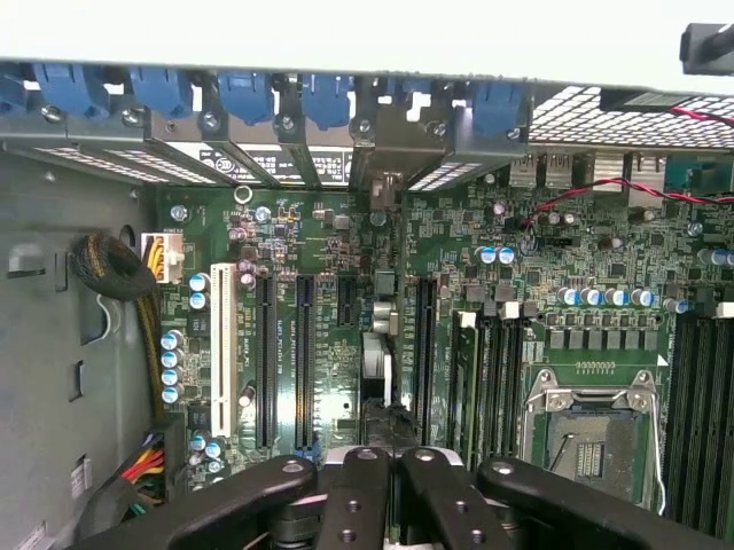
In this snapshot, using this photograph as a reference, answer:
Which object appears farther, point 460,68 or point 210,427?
point 210,427

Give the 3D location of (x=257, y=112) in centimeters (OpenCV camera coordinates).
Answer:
(-2.7, -4.1, 11.1)

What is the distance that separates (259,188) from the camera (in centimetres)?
22.6

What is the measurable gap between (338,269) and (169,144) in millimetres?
117

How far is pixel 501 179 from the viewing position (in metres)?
0.226

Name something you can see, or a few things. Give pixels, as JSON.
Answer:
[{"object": "gpu", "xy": [376, 368]}]

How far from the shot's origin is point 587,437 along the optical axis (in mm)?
245

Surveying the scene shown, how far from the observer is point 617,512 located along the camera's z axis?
8.4 cm

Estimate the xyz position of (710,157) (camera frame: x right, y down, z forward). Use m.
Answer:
(0.165, -0.059, 0.213)

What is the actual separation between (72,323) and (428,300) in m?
0.157

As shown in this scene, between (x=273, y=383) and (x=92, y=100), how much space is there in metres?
0.160

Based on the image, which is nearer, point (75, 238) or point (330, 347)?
point (75, 238)

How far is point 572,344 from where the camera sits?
23.6 centimetres

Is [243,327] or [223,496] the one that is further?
[243,327]

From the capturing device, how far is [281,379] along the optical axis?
0.235 meters

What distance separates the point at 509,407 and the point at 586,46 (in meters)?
0.199

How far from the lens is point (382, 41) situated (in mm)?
78

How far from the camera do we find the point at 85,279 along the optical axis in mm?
163
